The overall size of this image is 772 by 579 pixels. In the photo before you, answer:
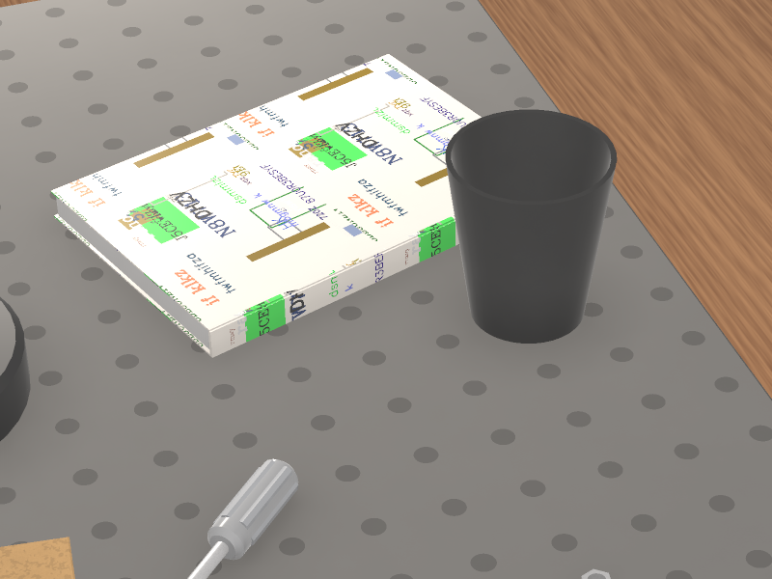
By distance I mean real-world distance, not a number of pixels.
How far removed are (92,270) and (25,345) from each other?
0.333ft

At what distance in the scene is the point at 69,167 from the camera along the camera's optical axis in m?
1.367

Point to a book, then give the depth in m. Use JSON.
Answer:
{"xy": [279, 204], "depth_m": 1.303}

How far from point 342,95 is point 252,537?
0.375 metres

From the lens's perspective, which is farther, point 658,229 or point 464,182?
point 658,229

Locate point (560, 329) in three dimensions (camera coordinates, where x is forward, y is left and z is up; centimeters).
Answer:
(122.8, -9.1, -2.1)

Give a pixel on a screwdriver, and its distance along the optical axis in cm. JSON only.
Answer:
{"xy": [248, 514], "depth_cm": 109.8}

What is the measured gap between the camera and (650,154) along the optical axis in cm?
290.7

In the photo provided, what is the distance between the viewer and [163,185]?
1319 mm

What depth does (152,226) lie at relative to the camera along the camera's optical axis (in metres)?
1.288

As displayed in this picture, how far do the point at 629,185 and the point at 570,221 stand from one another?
1695mm

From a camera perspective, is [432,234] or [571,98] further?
[571,98]

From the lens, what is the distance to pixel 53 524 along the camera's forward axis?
1124 mm

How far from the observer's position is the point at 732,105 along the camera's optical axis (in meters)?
2.993

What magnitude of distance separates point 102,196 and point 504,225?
25.7 centimetres

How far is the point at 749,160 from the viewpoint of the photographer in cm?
289.3

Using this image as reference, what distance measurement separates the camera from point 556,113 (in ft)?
4.022

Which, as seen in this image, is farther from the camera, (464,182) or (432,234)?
(432,234)

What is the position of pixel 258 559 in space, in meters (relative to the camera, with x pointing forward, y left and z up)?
(1.103, 0.060, -0.126)
